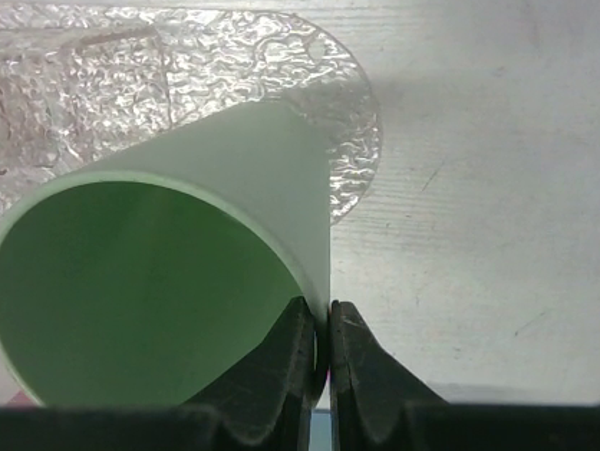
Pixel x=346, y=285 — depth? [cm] 32 centimetres
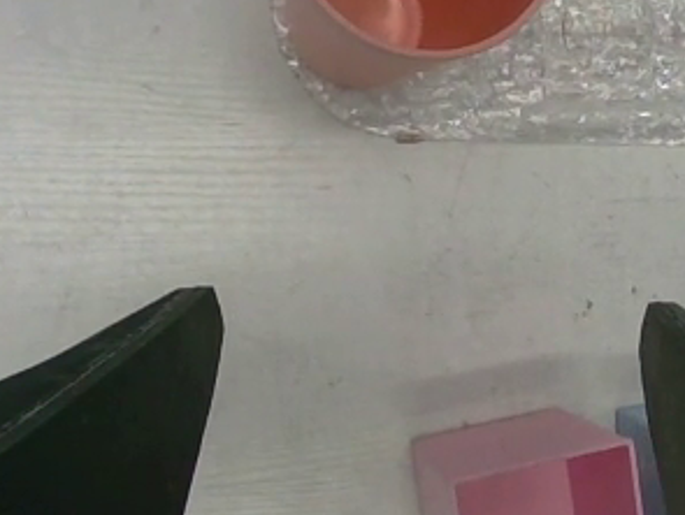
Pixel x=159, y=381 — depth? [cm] 13 centimetres
